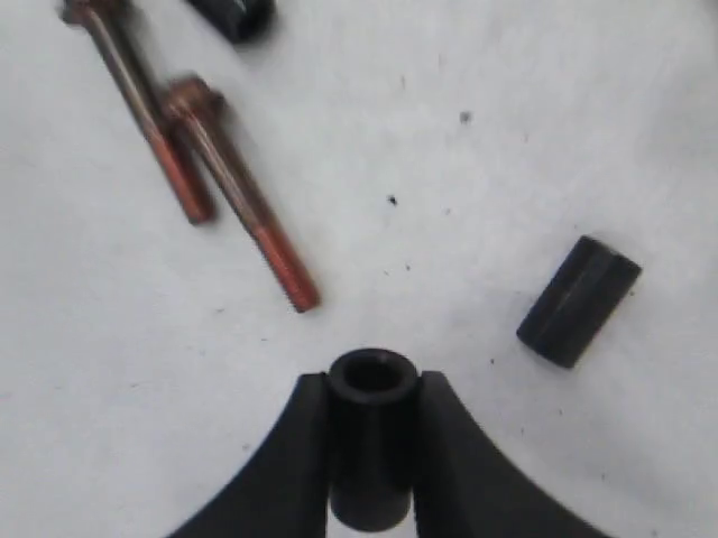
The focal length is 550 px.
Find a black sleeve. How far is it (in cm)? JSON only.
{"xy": [373, 472], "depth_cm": 10.5}
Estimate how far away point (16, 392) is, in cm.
21.6
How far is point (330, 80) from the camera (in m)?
0.17
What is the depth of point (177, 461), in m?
0.21
